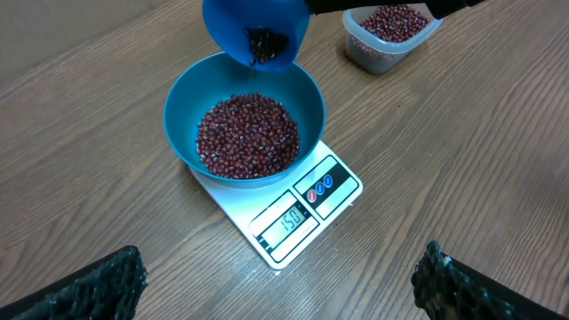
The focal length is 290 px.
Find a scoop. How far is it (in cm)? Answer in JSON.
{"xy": [257, 32], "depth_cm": 25.4}
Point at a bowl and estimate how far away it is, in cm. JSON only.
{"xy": [181, 98], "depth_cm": 32.0}
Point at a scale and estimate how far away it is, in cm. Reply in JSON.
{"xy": [336, 193], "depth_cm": 35.6}
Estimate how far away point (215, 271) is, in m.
0.322
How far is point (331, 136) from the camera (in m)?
0.411
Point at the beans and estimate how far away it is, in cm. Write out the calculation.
Position in the image: (247, 134)
Edge pixels: (196, 142), (297, 130)
Size in the image = sqrt((297 - 196)^2 + (142 - 130)^2) = 102 px
True size ≈ 12.1 cm
Depth = focal length * true size / size in the image = 290 * 12.1 / 102 = 34.4 cm
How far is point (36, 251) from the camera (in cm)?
32.1
